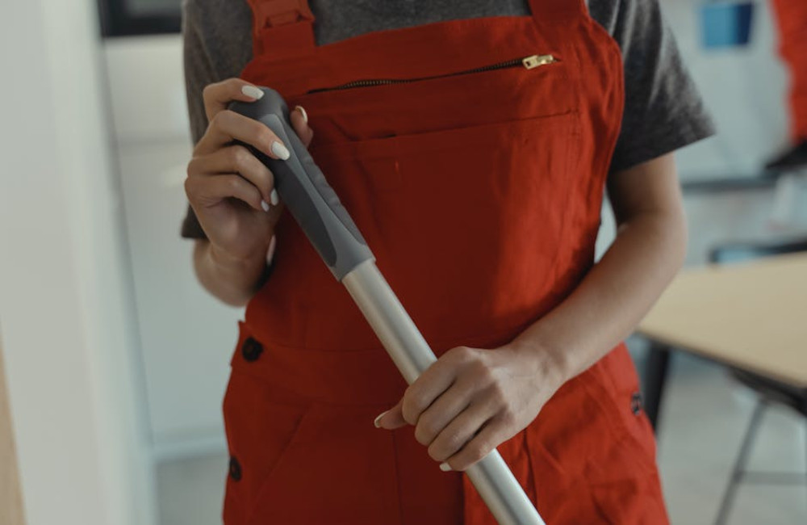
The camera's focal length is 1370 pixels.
What's the length of the vector from pixel (558, 220) to pixel (606, 60)? In mm, please. No need to be exact.
Answer:
Estimated: 132 millimetres.
Find the distance between the zipper and the camera. In mm, please. No need to be exact.
Answer:
Close to 1065 millimetres.
how far is it the zipper seen at (505, 65) to the gray rubber grip seen at (307, 189)
In mm, please. No need to be exact.
Answer:
Best guess: 193 millimetres.
How far off is the cleaning tool from whoever took this picture? In mm, please. No need to be exact.
Answer:
Roughly 973 millimetres from the viewpoint.
What's the depth to pixel (607, 77)? In mm, please. No need to be exact.
Answer:
About 1081 millimetres from the camera.
